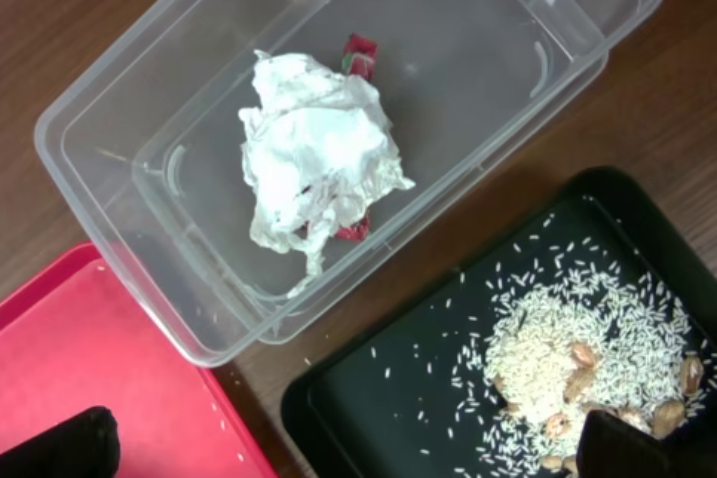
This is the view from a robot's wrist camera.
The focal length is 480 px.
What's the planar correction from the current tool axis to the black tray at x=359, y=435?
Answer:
8 millimeters right, 193 millimeters down
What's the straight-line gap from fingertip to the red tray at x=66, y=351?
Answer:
372 millimeters
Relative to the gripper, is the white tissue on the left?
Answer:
Yep
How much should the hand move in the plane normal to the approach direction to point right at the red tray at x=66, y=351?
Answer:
229 millimeters left, 160 millimeters down
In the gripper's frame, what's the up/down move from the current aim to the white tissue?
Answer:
5 millimeters up
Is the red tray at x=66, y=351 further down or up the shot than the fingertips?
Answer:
Up
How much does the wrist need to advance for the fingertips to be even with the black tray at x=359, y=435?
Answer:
192 millimeters
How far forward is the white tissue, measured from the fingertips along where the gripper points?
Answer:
241 millimeters
